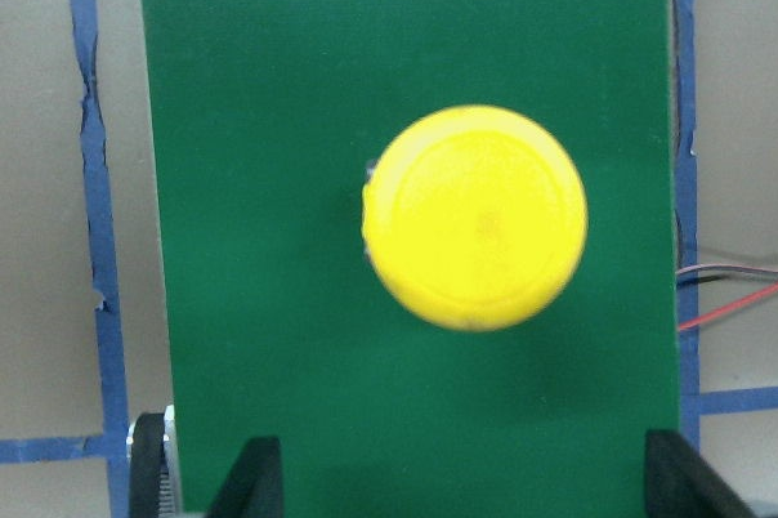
- the yellow button @ column 473, row 230 separation from fingertips: 6.3 cm
